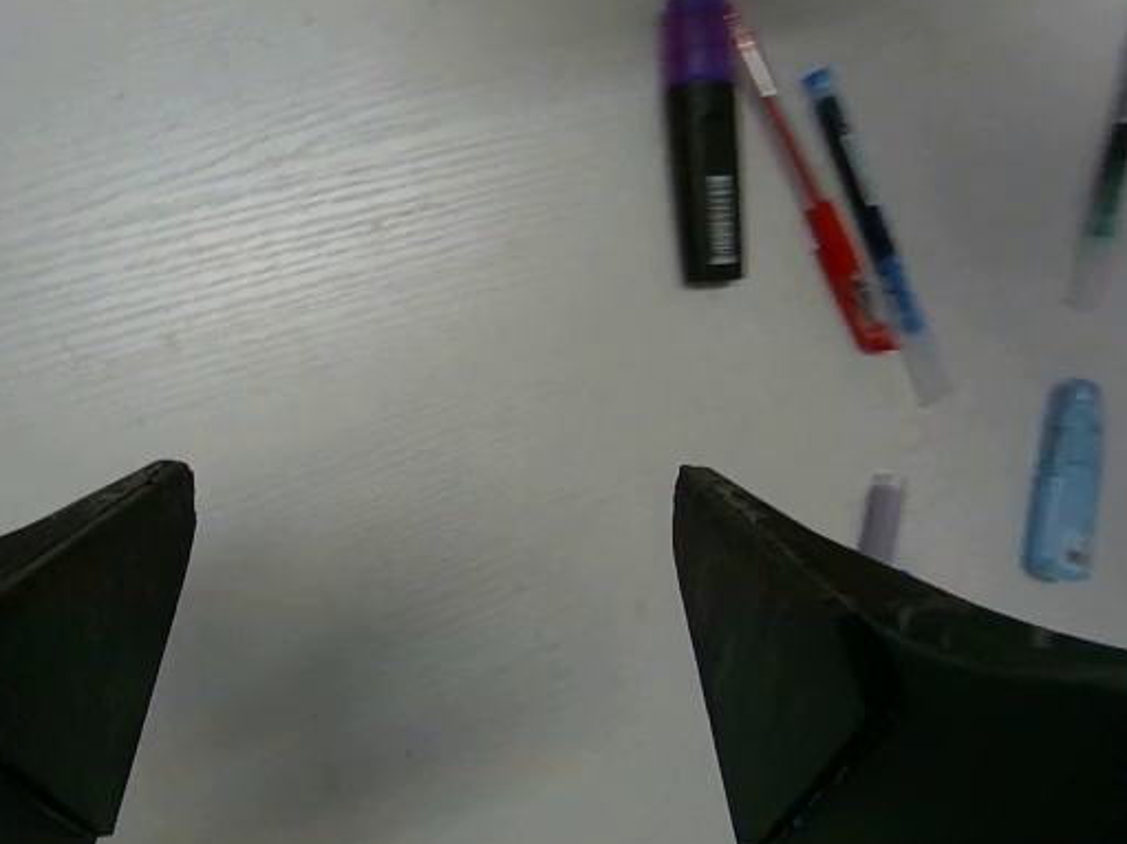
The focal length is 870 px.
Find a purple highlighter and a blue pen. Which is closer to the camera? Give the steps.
Purple highlighter: pixel (700, 53), depth ≈ 31.3 cm
Blue pen: pixel (909, 322), depth ≈ 34.6 cm
Comparison: 31.3 < 34.6
Answer: purple highlighter
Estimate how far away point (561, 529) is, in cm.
31.3
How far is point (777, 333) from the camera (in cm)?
33.7
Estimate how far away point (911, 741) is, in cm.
6.8
